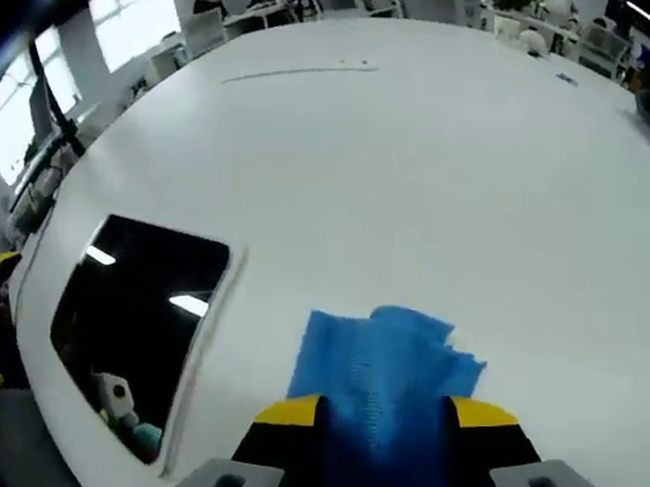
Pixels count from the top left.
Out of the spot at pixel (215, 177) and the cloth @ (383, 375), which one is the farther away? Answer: spot at pixel (215, 177)
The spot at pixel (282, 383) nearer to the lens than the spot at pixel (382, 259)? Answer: Yep
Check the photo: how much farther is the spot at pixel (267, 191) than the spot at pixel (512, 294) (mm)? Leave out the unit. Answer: 81
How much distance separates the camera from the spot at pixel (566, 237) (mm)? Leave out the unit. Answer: 143
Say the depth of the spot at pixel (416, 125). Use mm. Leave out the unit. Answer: 236
